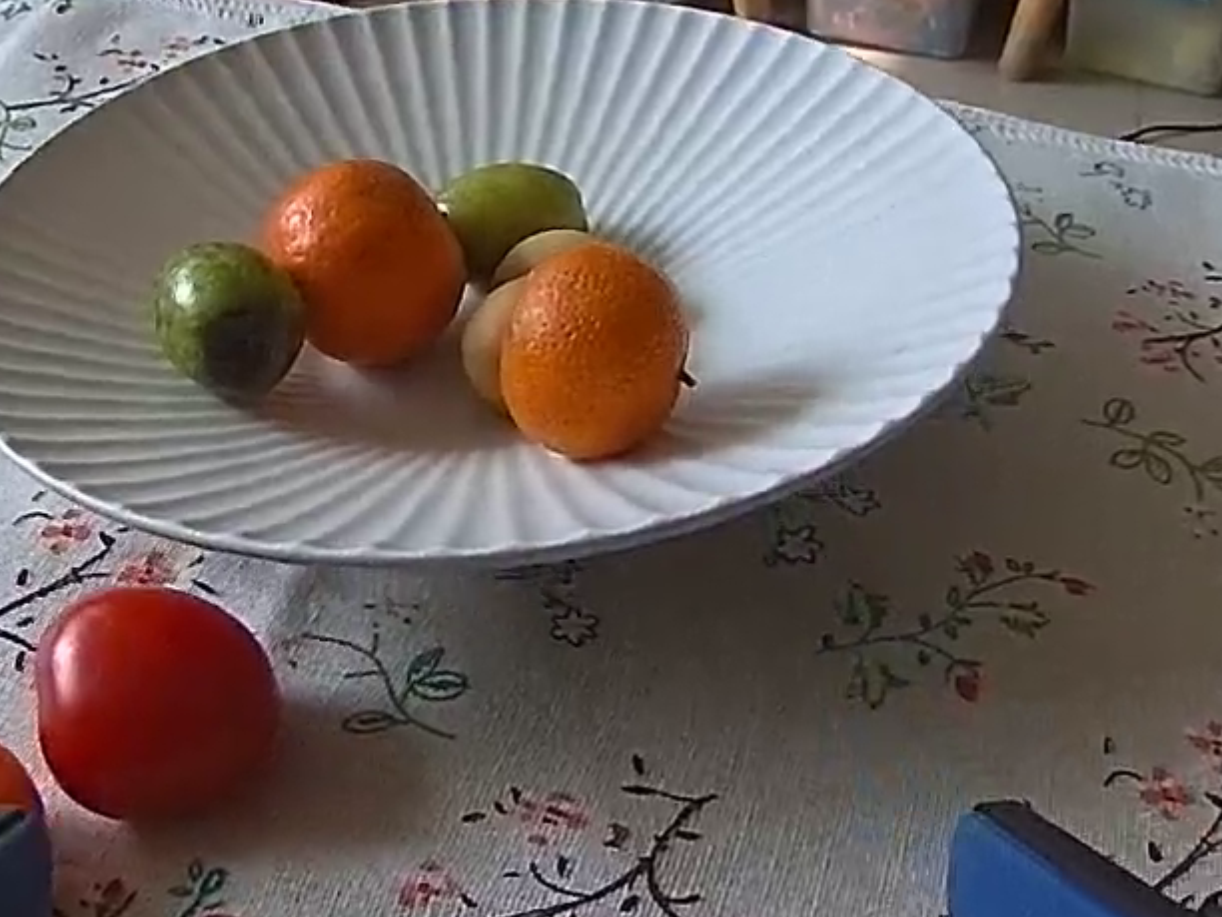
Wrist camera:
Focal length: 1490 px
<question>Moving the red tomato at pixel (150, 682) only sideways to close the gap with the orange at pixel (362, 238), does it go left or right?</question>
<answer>right</answer>
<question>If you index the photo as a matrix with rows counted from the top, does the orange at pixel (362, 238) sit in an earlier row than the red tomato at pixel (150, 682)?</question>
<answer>yes</answer>
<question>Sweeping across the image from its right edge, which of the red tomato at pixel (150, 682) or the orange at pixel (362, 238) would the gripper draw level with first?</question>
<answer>the orange</answer>
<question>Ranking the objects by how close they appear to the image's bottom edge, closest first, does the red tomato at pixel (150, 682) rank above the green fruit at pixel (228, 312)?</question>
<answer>yes</answer>
